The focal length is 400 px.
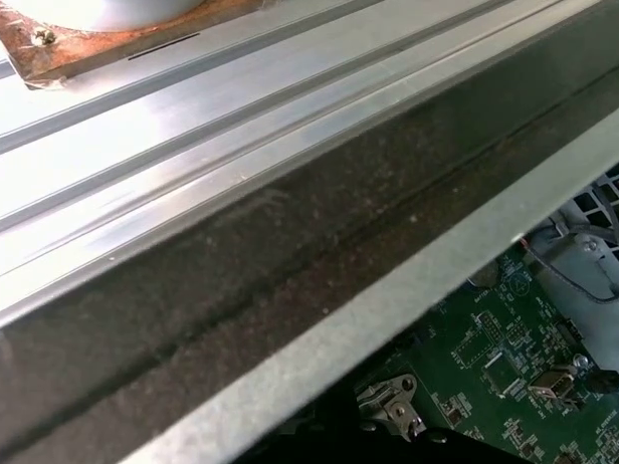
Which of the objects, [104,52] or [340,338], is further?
[104,52]

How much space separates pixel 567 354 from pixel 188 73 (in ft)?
0.857

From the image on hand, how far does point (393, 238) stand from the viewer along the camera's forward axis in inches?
1.57

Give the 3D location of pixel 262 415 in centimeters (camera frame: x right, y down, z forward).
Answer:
(-0.4, 1.5, 3.3)

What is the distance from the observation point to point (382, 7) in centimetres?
27.7

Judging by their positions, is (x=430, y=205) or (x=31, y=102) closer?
(x=430, y=205)

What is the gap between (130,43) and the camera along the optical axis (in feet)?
0.722

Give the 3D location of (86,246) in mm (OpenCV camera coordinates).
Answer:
(-110, 7, 195)

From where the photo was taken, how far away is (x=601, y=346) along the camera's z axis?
9.00 inches

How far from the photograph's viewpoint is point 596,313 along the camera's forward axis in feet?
0.768

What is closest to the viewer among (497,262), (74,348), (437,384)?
(74,348)

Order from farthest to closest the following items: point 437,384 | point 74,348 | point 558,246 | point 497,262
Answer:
point 558,246
point 497,262
point 437,384
point 74,348

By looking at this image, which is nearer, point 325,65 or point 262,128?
point 262,128

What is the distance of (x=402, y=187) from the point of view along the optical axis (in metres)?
0.040

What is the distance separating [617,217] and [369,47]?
0.183m

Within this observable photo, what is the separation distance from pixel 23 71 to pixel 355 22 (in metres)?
0.197

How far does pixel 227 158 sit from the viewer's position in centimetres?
22.2

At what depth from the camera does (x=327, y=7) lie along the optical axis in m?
0.266

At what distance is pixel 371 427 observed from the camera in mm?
108

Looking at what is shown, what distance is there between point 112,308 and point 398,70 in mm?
269

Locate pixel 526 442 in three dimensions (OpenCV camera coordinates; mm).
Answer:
(105, 102, 189)

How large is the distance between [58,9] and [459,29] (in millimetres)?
253

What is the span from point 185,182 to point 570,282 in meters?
0.222
